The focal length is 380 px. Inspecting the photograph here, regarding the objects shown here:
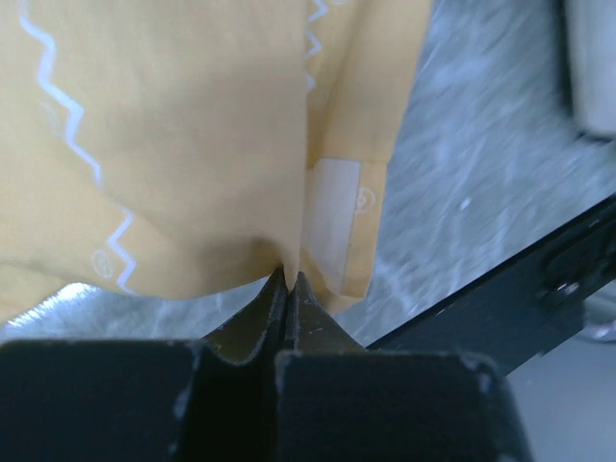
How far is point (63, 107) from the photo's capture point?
171 mm

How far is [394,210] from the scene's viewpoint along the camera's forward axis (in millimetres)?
283

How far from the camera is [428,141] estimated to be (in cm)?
27.9

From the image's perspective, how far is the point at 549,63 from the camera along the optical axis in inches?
11.91

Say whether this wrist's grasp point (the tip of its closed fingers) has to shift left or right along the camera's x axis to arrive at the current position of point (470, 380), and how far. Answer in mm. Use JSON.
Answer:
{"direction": "right", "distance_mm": 20}

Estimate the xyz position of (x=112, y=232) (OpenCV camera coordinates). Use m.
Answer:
(-0.096, 0.000, 0.186)

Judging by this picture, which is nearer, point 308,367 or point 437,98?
point 308,367

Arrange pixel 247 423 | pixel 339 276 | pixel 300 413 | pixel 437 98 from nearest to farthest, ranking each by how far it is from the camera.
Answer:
1. pixel 300 413
2. pixel 247 423
3. pixel 339 276
4. pixel 437 98

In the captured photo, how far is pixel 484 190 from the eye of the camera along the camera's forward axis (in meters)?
0.311

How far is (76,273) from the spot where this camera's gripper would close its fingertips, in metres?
0.120

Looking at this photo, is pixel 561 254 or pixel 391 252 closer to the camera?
pixel 391 252

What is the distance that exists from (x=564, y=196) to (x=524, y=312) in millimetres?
117

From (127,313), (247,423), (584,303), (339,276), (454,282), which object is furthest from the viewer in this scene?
(584,303)

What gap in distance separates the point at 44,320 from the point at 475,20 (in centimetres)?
34.4

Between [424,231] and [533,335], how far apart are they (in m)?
0.193

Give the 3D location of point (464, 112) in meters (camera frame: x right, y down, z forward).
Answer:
(0.120, -0.092, 0.284)

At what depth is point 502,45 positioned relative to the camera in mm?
282

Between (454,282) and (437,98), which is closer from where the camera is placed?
(437,98)

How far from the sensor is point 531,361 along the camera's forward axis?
1.290 ft

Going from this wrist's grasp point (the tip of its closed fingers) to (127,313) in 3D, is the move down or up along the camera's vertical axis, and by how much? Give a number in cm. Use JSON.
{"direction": "down", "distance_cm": 3.1}

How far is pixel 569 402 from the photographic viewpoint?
43.2 cm

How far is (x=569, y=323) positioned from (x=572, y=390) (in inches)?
3.84

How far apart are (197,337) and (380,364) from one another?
0.240 meters

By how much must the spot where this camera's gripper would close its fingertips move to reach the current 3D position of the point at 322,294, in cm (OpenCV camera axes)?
(1.3, 1.1, 2.7)

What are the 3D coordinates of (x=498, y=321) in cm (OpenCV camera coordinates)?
(18.2, 8.4, 35.6)

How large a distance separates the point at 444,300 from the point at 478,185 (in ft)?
0.336

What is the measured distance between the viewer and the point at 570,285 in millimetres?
368
